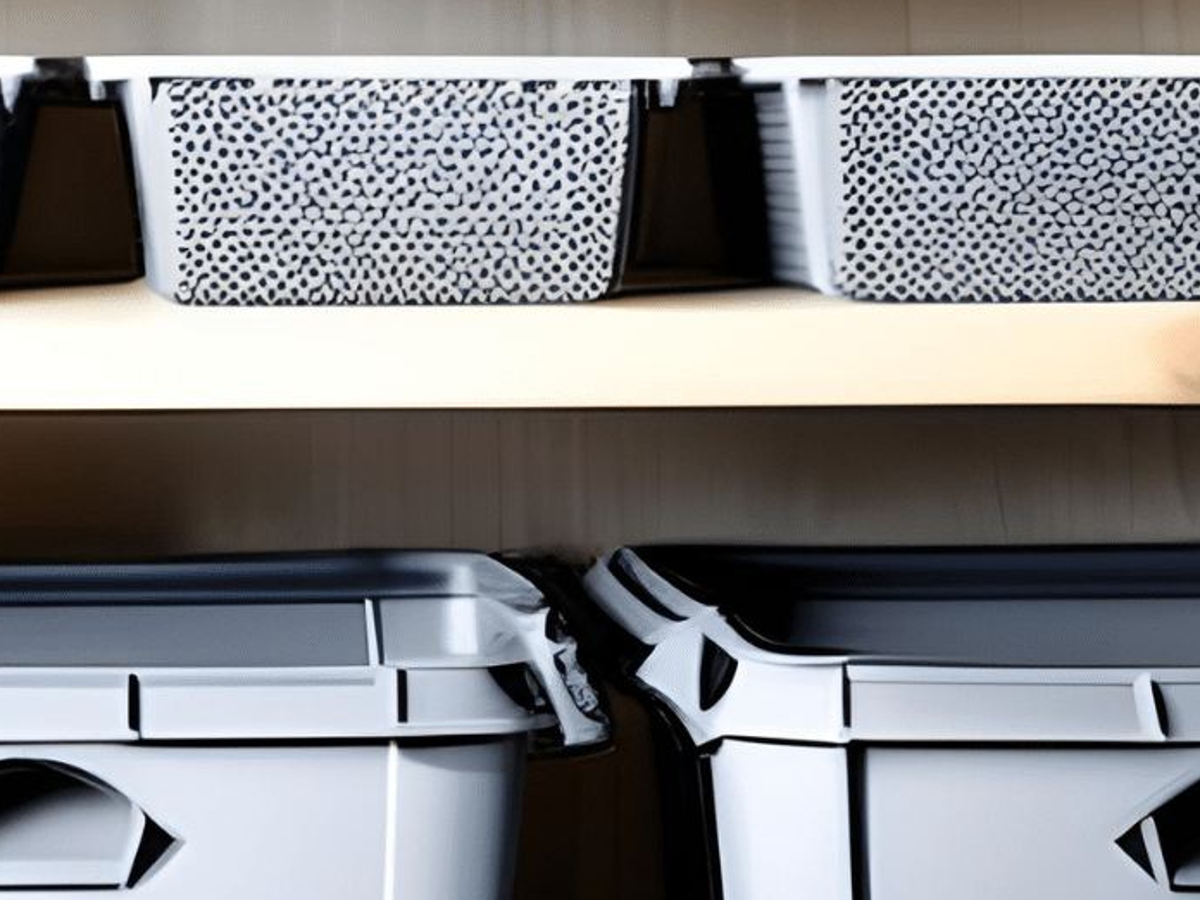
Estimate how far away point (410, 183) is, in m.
0.836
